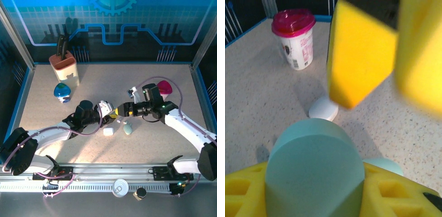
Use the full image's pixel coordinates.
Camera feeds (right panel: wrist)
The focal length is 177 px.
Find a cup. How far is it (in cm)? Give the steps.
Location: (294, 38)
Edge pixels: (290, 65), (294, 9)
Span in the image = sqrt((294 - 290)^2 + (65 - 9)^2) = 56 px
Actual span: about 12.0 cm
Depth = focal length * actual span / span in the image = 177 * 12.0 / 56 = 37.9 cm
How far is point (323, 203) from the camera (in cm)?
6.3
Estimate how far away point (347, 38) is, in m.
0.095
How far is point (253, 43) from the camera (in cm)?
55.8
